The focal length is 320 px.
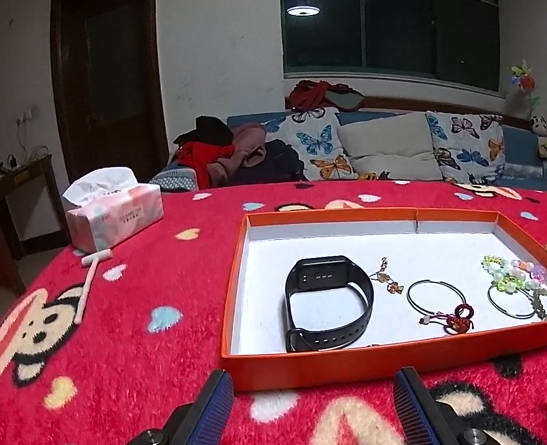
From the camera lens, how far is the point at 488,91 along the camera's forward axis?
236.0cm

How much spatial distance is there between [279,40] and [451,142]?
4.082ft

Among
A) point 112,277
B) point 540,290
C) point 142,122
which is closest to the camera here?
point 540,290

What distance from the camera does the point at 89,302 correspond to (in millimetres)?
273

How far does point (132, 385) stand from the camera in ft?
0.577

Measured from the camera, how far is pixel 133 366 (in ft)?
0.628

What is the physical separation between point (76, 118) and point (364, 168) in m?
2.142

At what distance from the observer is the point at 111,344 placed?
8.46 inches

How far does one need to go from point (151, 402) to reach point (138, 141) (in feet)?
7.569

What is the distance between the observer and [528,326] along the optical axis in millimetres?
145

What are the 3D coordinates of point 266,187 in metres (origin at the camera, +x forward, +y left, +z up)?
(0.527, 0.013, 0.058)

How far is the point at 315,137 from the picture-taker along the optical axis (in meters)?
1.758

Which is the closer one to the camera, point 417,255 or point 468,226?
point 417,255

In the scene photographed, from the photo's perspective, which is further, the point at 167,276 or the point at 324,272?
the point at 167,276

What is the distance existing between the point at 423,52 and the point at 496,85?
0.834 m

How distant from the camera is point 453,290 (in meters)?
0.231

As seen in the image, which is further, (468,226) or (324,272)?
(468,226)

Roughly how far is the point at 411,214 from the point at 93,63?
8.784 ft

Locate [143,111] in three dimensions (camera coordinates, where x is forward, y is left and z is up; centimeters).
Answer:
(219.5, 99.2, 88.4)

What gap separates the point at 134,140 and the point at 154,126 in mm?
270

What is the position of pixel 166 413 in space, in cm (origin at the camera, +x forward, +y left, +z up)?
(15.4, 6.7, -10.6)

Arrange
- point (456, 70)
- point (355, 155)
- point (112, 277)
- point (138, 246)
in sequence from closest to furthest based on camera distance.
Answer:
point (112, 277) < point (138, 246) < point (355, 155) < point (456, 70)

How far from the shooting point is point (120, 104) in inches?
85.28
